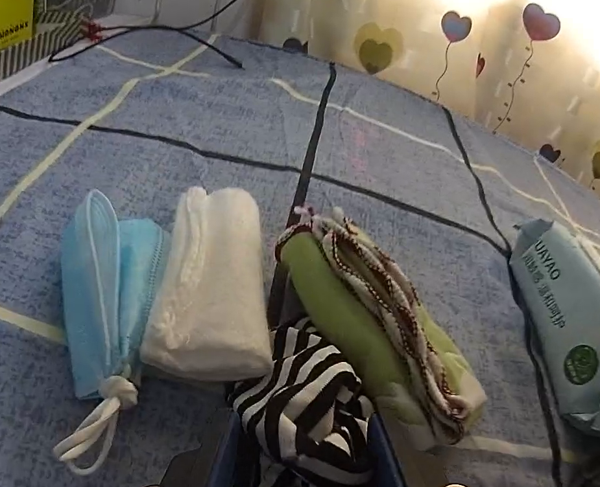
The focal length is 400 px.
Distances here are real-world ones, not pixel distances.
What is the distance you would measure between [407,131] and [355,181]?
15.9 centimetres

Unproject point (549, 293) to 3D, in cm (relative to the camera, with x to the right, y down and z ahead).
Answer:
(16.2, 2.6, 22.1)

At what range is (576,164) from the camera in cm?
60.9

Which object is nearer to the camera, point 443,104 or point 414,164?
point 414,164

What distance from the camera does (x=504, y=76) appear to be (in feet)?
1.842

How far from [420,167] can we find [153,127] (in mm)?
222

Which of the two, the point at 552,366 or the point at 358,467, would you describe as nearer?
the point at 358,467

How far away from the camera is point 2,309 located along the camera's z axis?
0.137 meters

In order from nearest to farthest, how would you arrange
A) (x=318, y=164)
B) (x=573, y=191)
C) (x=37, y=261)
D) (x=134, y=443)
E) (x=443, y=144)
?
(x=134, y=443)
(x=37, y=261)
(x=318, y=164)
(x=443, y=144)
(x=573, y=191)

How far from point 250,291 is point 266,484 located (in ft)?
0.242

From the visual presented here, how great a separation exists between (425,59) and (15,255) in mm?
524

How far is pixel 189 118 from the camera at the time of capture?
0.938 feet

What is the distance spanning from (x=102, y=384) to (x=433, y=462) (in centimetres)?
10.3

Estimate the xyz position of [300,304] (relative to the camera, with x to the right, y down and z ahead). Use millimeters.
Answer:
(0, 27, 173)

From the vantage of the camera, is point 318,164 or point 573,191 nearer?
point 318,164

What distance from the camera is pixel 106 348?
0.383 feet

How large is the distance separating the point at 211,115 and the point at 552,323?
0.283 meters

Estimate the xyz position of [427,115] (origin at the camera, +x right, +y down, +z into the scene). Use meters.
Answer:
(0.154, -0.163, 0.460)

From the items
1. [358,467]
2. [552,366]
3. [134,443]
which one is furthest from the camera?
[552,366]

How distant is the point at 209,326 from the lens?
135 mm

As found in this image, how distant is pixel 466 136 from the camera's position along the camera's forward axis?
0.457m

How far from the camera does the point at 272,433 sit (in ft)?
0.323

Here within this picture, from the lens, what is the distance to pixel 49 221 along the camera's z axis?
7.08 inches
